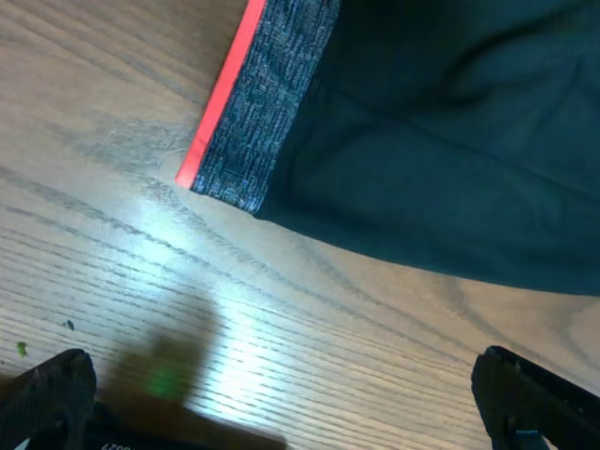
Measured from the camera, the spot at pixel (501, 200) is 10 inches away.
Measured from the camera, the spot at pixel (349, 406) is 11 inches away.
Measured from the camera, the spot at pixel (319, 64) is 8 inches away.
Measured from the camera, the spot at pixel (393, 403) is 11 inches away.
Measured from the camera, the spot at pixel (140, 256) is 9 inches away.
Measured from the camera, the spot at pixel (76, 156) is 8 inches away.
